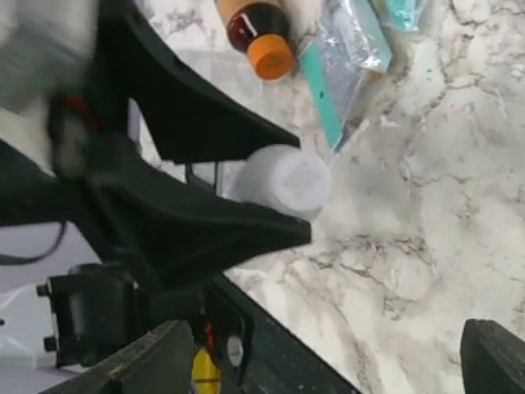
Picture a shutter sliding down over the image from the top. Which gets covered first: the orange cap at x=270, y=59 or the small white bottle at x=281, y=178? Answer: the orange cap
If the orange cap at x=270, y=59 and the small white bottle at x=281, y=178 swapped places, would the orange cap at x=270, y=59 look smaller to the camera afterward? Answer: no
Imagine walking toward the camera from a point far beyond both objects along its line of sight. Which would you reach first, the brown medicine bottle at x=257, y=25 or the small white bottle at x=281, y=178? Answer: the brown medicine bottle
